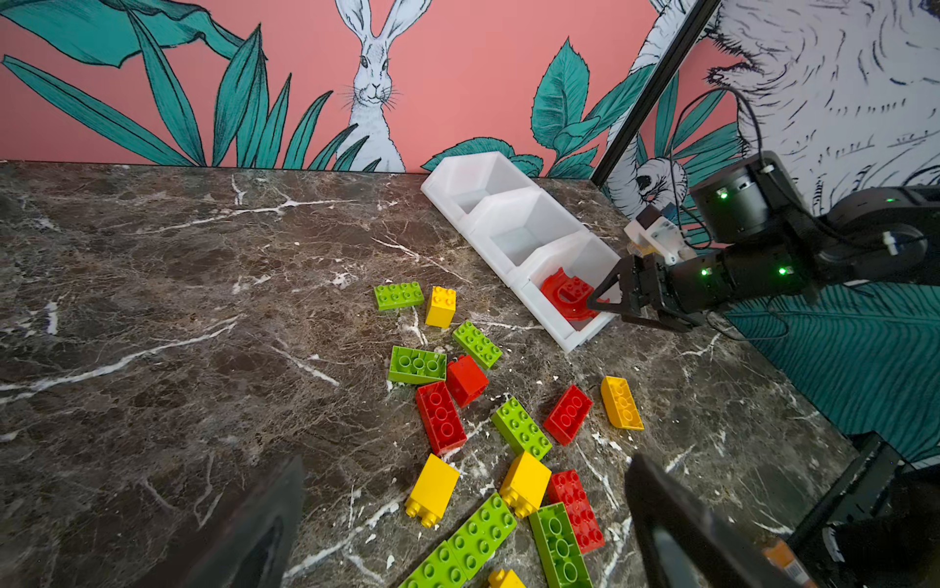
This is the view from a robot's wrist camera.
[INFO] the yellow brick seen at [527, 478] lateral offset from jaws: 3 in to the right
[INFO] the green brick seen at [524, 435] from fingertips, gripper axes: 3 in to the right, 8 in down, 7 in forward
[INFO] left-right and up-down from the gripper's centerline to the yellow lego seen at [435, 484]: 1 in to the left, 8 in down
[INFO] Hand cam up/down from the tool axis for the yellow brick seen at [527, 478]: Down
